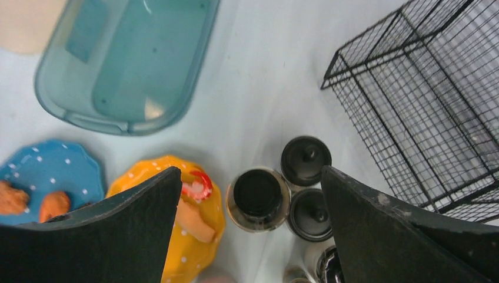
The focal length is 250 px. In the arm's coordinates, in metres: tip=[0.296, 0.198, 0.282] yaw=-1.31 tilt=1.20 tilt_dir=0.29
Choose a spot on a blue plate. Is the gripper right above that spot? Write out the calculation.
Blue plate: at (52, 166)
Going straight down, the gripper lands at: (252, 177)
Offset right in the image ≈ -0.354 m
Offset up in the image ≈ 0.062 m
Image right, in the arm's axes = (cos(yaw), sin(yaw)) = (cos(-1.31), sin(-1.31)) = (0.258, -0.966)
Image up, in the arm's axes = (-sin(yaw), cos(yaw)) = (0.966, 0.258)
Move = offset right · image right + offset up · image up = -0.354 · (0.258, -0.966) + 0.062 · (0.966, 0.258) = (-0.031, 0.358) m
Goal = tip + move = (0.296, 0.198) + (-0.031, 0.358) = (0.265, 0.556) m
Distance to move = √((-0.031)² + 0.358²) = 0.359 m
Lined up (within 0.02 m)? 0.359 ≥ 0.02, so no
